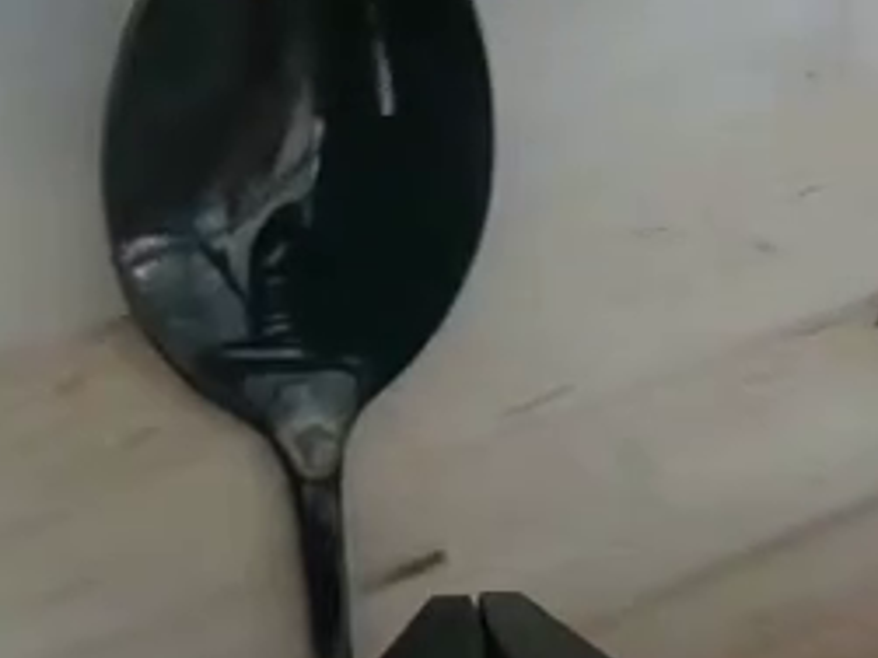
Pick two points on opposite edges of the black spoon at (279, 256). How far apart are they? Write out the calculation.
Real size ≈ 3.6 cm
Opposite edges: (104, 205), (449, 307)
Size in pixels = √((449 - 104)² + (307 - 205)²) = 360 px
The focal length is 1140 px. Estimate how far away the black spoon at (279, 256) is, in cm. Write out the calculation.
Depth = focal length × real size / size in pixels = 1140 × 3.6 / 360 = 11.4 cm
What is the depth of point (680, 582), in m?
0.14
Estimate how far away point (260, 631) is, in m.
0.13
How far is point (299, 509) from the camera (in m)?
0.12
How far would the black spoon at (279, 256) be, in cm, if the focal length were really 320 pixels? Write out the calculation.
Depth = focal length × real size / size in pixels = 320 × 3.6 / 360 = 3.2 cm
